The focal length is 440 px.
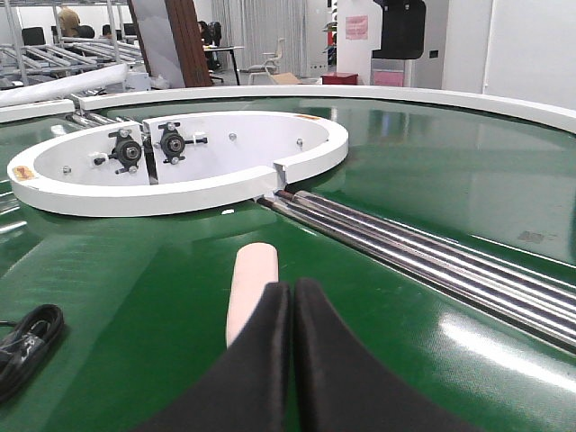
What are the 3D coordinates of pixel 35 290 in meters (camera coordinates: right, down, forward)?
(-0.267, 0.092, 0.468)

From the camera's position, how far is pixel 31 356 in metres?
0.356

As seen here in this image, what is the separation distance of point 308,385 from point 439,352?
1.037ft

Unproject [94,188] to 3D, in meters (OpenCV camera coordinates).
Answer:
(-0.279, -0.020, 0.637)

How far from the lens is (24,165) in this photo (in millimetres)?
766

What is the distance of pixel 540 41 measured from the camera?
310.5 centimetres

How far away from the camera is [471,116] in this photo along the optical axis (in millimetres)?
1194

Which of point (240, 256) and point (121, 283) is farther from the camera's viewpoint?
point (121, 283)

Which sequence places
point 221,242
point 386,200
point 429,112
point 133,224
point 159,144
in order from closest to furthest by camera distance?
point 221,242, point 133,224, point 386,200, point 159,144, point 429,112

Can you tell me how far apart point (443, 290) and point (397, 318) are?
0.227 feet

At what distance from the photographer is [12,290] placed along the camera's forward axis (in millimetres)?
469

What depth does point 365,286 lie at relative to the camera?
44.8cm

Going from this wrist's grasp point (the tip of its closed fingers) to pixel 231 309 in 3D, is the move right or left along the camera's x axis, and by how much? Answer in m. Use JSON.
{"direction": "left", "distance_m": 0.043}

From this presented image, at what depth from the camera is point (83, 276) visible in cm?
48.8

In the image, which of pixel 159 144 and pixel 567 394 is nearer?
pixel 567 394

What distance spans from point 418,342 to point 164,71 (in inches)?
84.52

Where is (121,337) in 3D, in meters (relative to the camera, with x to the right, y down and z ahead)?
(-0.147, 0.118, 0.390)

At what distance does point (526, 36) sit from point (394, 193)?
3116 mm

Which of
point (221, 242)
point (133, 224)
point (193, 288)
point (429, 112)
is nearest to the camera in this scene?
point (193, 288)

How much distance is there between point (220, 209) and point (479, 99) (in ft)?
3.091

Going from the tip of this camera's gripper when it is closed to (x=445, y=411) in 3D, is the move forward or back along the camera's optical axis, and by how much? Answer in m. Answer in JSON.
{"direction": "back", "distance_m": 0.032}

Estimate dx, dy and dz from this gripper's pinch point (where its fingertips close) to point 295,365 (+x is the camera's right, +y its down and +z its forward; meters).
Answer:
(0.001, 0.006, -0.022)

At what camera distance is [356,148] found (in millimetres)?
948

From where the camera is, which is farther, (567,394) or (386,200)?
(386,200)

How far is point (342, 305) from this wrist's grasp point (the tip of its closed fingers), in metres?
0.311

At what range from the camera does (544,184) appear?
2.300ft

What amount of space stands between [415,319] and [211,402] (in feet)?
1.167
